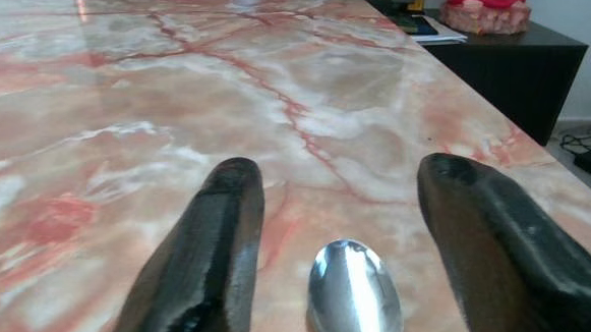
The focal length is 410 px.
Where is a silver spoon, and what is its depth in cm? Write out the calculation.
Location: (354, 303)
Opposite edges: (307, 314), (402, 314)
Apparent size = 402 − 307 = 95 px
Real size ≈ 3.9 cm
Distance from the camera = focal length × real size ÷ apparent size = 410 × 3.9 ÷ 95 = 16.8 cm
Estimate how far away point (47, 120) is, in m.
0.326
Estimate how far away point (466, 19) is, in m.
1.178
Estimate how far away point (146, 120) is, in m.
0.329
